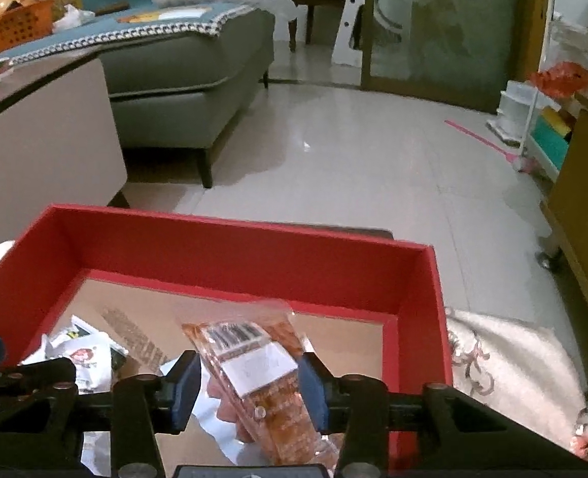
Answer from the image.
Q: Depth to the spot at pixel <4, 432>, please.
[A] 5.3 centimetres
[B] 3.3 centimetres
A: [A] 5.3 centimetres
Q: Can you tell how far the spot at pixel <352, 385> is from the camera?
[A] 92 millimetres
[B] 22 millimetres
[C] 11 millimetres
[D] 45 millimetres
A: [A] 92 millimetres
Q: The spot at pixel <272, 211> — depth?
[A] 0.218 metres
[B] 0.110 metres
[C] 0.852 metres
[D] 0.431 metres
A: [C] 0.852 metres
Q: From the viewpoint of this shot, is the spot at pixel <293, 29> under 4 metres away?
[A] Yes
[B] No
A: [A] Yes
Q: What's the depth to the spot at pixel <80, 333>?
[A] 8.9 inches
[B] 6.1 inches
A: [A] 8.9 inches
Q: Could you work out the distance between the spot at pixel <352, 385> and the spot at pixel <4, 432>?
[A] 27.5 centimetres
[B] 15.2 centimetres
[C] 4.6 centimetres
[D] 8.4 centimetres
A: [D] 8.4 centimetres
